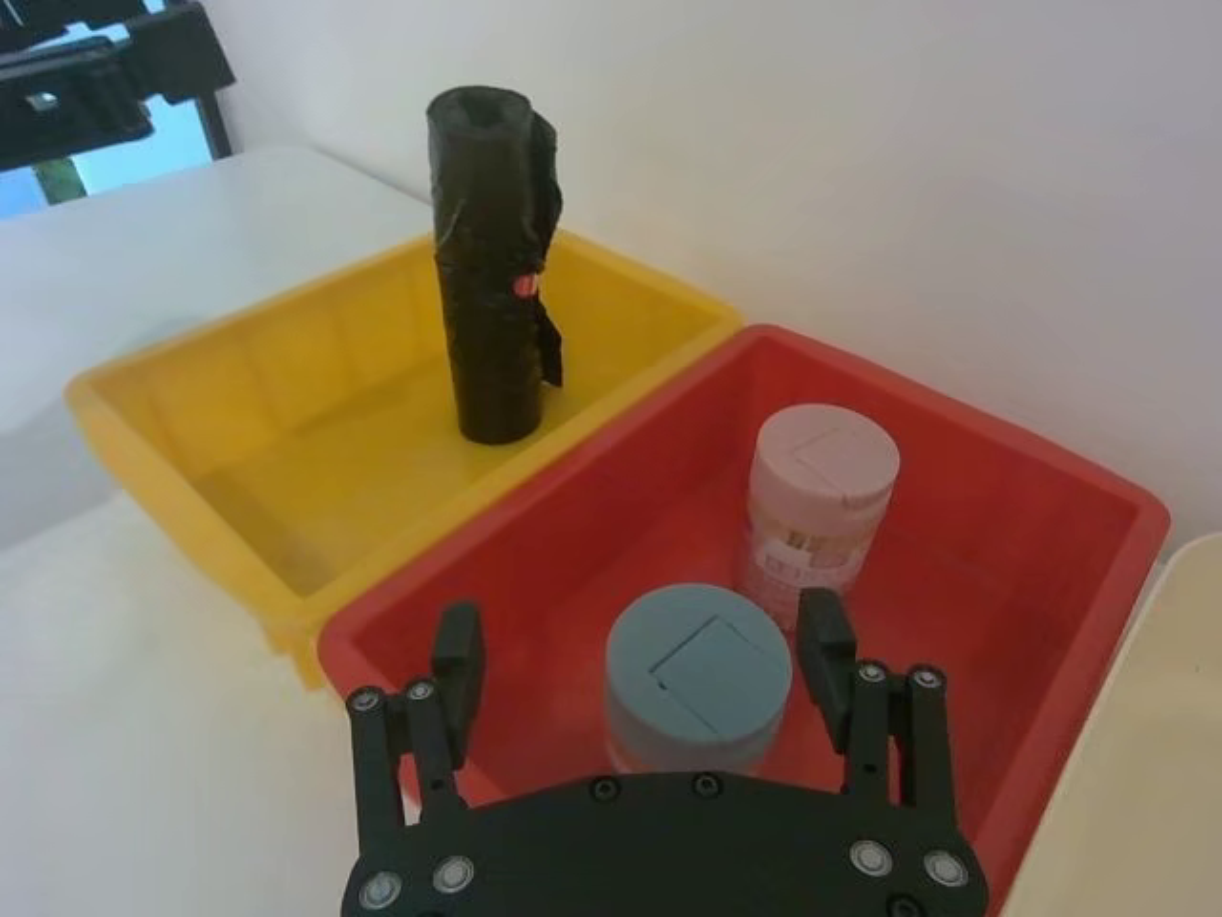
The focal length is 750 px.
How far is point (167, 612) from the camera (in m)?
0.296
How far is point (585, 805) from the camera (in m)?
0.110
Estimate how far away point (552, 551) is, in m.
0.276
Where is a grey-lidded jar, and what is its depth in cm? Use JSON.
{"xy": [699, 681], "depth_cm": 18.9}
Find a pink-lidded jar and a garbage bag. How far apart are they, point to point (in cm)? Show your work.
Pink-lidded jar: pixel (816, 486), depth ~ 24.5 cm
Garbage bag: pixel (497, 268), depth ~ 30.5 cm
Difference in the image plane ~ 14.3 cm
Depth difference = 30.5 - 24.5 = 6.0 cm
Distance = sqrt(difference in the image plane**2 + depth difference**2) = sqrt(14.3**2 + 6.0**2) = 15.5 cm
